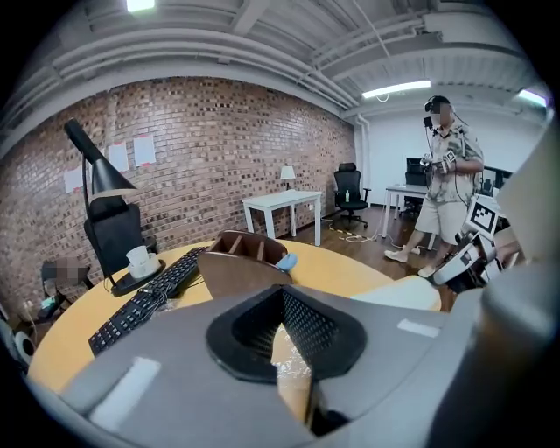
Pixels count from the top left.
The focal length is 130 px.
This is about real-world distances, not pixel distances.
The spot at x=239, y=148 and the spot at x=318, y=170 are 1.55 m apart.
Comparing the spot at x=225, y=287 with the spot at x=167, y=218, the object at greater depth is the spot at x=167, y=218.
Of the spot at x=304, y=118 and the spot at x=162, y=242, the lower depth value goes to the spot at x=162, y=242.
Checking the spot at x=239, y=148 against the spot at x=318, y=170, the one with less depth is the spot at x=239, y=148.
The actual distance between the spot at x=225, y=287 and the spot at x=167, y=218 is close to 1.42 m.
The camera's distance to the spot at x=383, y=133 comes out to 2.50 m.
